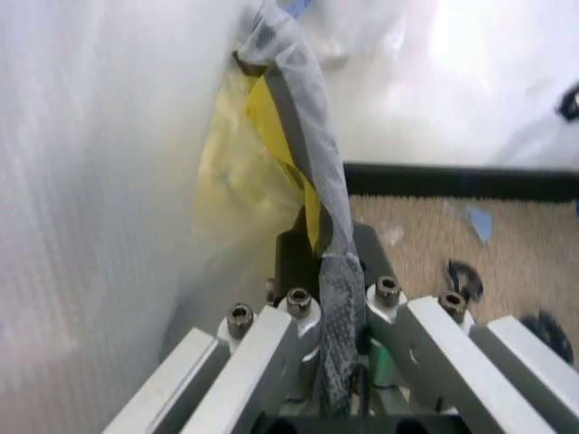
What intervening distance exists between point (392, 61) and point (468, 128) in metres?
0.151

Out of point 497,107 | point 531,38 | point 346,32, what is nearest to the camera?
point 346,32

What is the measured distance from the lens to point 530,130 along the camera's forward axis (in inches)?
16.28

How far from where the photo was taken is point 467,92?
0.379 metres

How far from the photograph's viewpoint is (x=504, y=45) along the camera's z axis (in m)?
0.342

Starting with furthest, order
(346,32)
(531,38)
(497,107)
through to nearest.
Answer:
(497,107)
(531,38)
(346,32)

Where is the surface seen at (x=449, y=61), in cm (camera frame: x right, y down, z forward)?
(19.7, -14.5, 35.3)

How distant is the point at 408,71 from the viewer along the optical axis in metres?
0.363

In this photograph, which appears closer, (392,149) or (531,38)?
(531,38)

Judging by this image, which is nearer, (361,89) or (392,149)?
(361,89)

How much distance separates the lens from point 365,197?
0.487 meters

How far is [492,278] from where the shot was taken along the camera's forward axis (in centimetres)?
42.5

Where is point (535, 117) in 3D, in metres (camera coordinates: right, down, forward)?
(0.343, -0.105, 0.401)

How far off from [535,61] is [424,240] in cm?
21.5

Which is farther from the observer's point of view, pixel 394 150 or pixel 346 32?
pixel 394 150

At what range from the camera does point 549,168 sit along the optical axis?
0.458m

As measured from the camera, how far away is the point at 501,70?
1.182 ft

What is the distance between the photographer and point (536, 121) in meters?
0.405

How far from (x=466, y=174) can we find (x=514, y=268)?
125mm

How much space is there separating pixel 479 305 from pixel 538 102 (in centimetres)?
21.8

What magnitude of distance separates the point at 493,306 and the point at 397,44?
11.78 inches

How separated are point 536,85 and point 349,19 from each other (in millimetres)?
272

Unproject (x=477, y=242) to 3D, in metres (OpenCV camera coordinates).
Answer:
(0.296, 0.027, 0.453)
